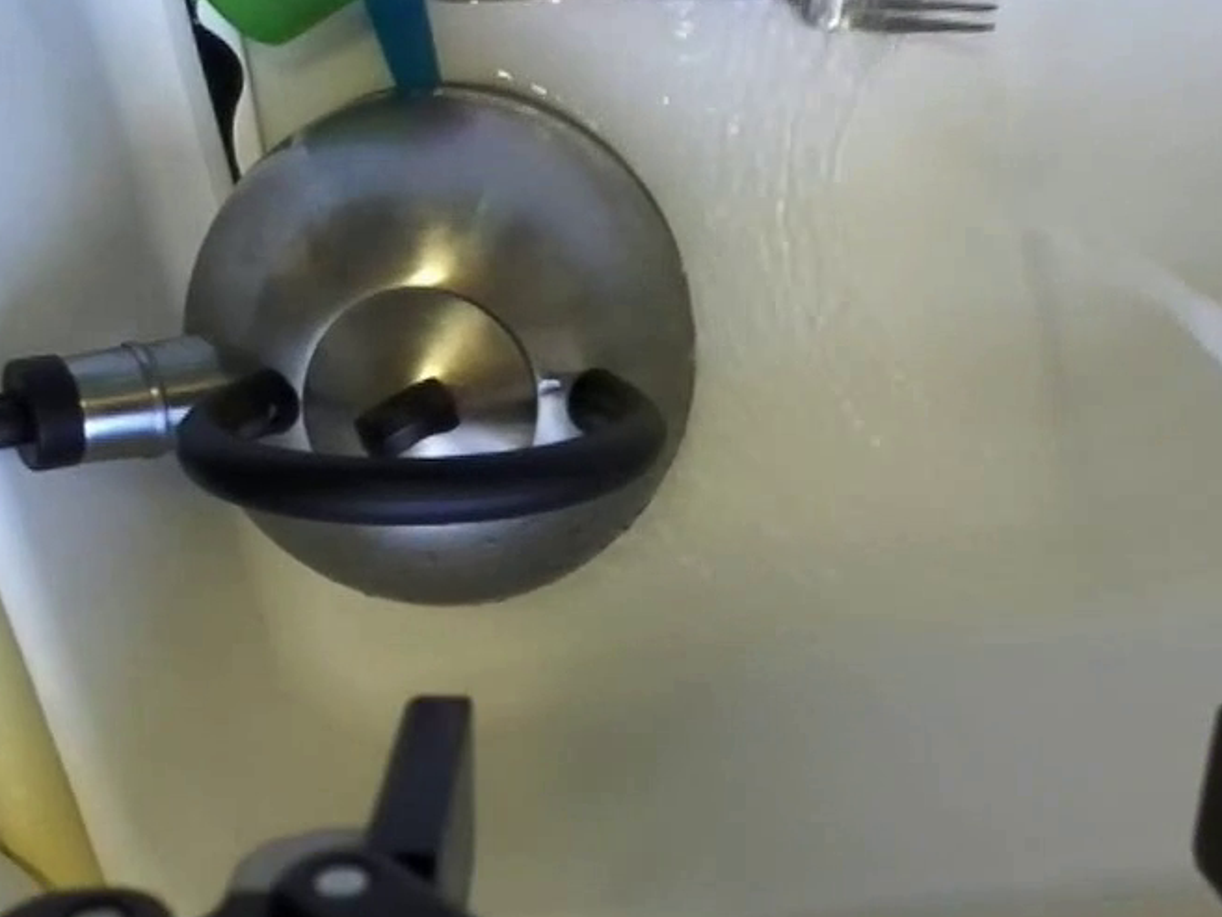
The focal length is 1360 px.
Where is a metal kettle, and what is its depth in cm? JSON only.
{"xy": [413, 391], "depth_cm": 41.4}
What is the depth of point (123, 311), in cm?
51.2
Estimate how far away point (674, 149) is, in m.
0.531
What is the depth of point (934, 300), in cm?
54.5
